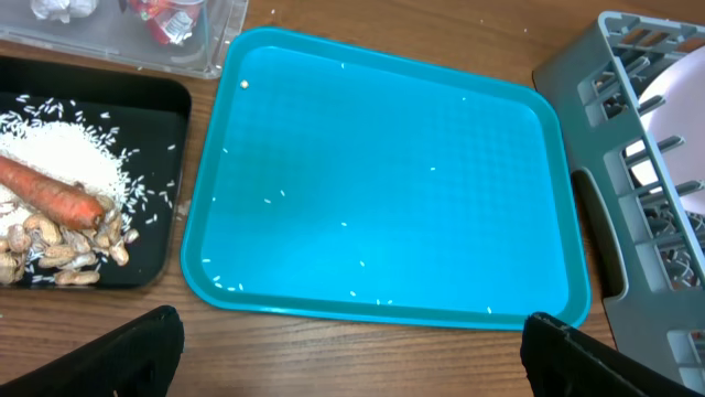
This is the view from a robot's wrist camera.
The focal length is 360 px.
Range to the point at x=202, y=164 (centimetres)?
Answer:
32.2
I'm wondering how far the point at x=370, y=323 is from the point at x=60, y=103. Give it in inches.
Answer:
13.7
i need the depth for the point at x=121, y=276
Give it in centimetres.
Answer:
28.7
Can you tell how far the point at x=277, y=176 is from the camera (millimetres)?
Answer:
349
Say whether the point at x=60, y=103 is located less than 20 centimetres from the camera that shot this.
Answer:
No
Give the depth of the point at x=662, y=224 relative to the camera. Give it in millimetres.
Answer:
351
